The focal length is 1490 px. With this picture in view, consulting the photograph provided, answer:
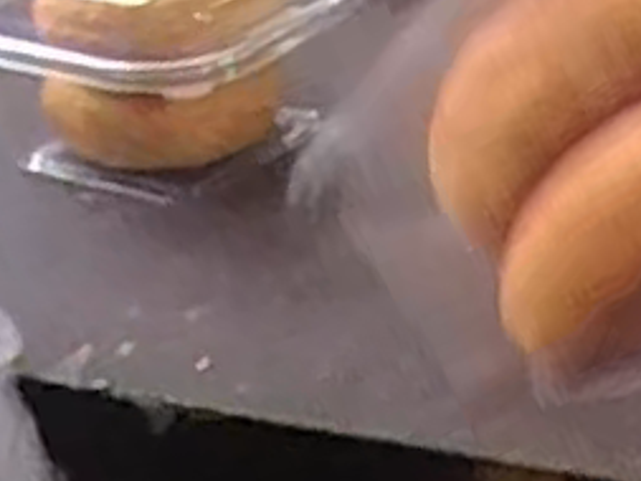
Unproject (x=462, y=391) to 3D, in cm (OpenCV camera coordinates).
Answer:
(4.0, 4.2, 41.4)

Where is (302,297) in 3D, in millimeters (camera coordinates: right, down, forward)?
(-6, 20, 519)

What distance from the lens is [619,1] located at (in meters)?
0.323

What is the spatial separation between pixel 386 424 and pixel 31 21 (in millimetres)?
240

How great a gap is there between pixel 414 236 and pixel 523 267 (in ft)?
0.188

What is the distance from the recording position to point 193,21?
587mm

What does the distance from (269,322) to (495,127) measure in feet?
0.615

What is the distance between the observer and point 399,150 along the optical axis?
1.186 feet

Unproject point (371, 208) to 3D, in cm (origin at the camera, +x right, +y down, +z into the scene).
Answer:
(1.3, -0.8, 37.6)

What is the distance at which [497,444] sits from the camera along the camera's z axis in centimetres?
42.4

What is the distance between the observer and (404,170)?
0.368 m

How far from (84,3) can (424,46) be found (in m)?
0.281

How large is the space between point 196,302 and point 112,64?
3.87 inches

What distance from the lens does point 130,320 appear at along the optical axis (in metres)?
0.517

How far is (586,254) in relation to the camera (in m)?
0.328

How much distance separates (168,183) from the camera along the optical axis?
61.2cm

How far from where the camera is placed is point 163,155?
61.7 centimetres
